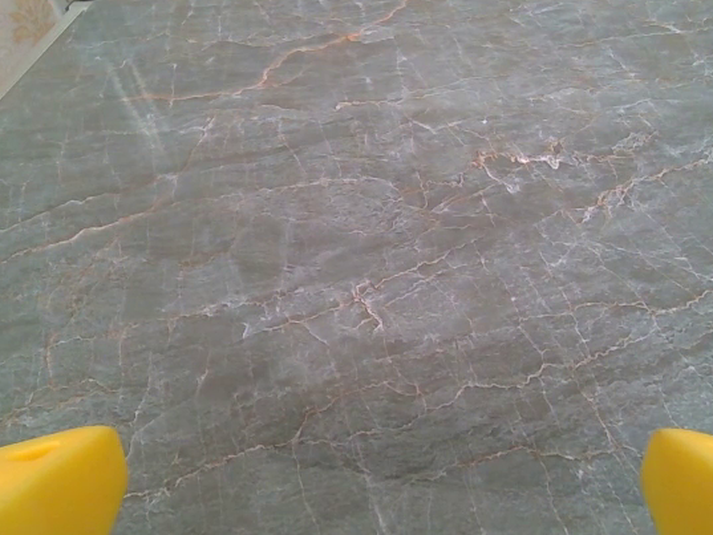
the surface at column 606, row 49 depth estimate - 27.8 cm
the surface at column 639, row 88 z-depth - 25.6 cm
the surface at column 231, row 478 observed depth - 16.2 cm
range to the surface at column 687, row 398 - 16.1 cm
